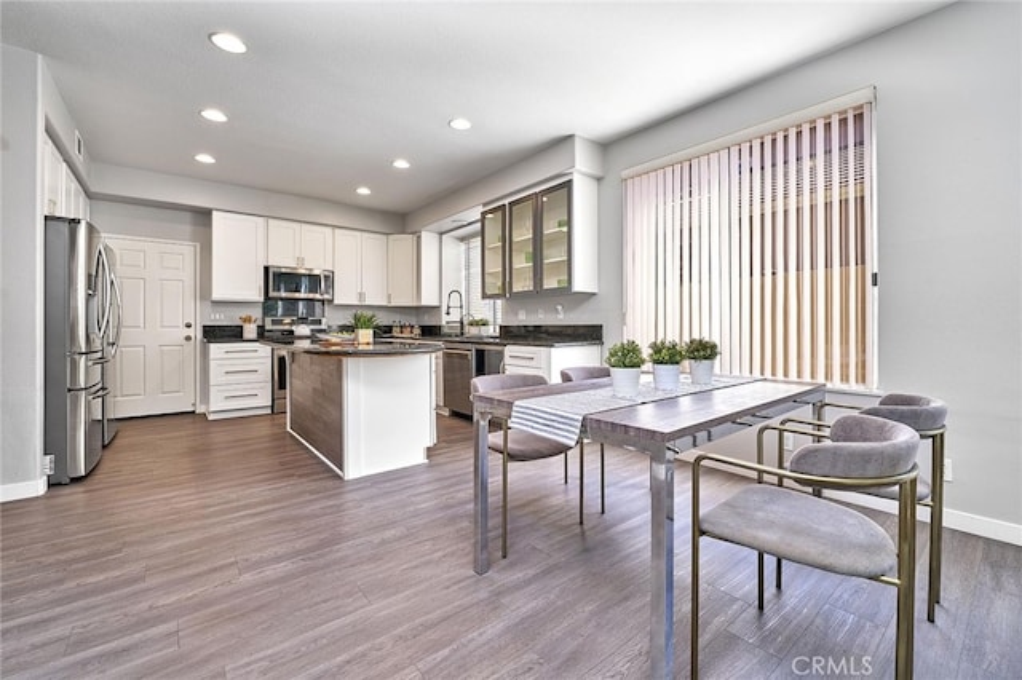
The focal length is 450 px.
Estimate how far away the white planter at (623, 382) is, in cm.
188.6
